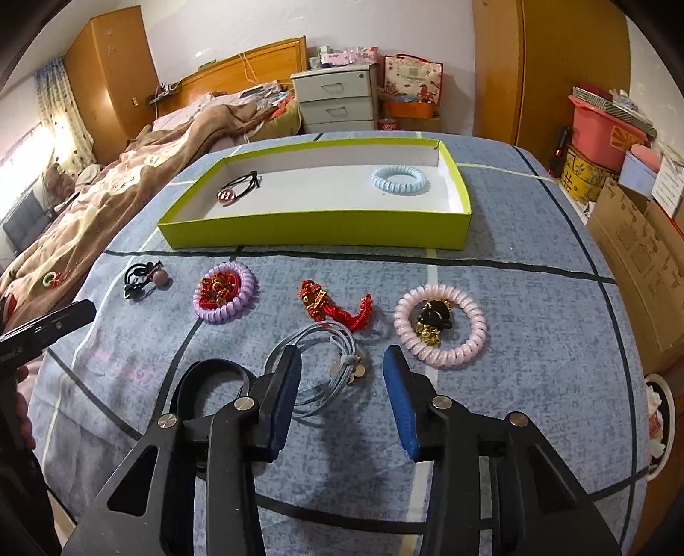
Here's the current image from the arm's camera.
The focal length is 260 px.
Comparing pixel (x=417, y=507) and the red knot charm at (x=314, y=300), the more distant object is the red knot charm at (x=314, y=300).
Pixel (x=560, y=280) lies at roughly 5.7 in from the camera.
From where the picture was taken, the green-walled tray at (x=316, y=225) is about 7.1 in away.
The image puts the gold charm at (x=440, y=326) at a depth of 5.3 in.
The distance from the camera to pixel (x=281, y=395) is 3.2 in.
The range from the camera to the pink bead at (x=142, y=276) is 7.8 in.
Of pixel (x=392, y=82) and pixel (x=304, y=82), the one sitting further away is pixel (x=392, y=82).
